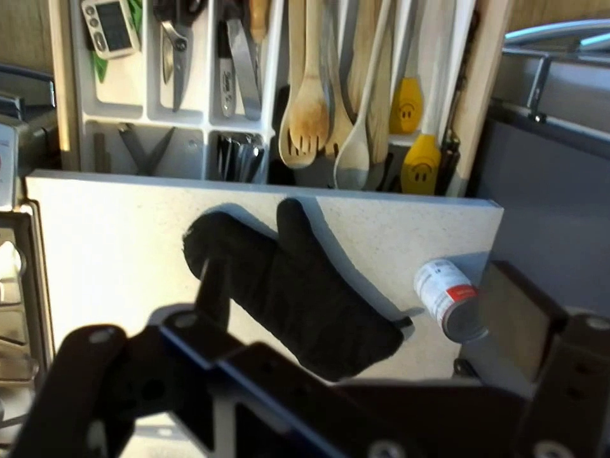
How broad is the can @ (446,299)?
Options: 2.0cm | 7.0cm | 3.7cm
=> 7.0cm
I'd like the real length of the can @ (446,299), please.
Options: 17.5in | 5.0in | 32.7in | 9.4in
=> 5.0in
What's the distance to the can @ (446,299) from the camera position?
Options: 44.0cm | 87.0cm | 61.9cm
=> 61.9cm
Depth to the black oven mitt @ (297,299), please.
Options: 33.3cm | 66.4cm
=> 66.4cm
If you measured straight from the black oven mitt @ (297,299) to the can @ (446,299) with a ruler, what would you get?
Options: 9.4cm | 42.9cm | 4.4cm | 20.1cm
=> 20.1cm
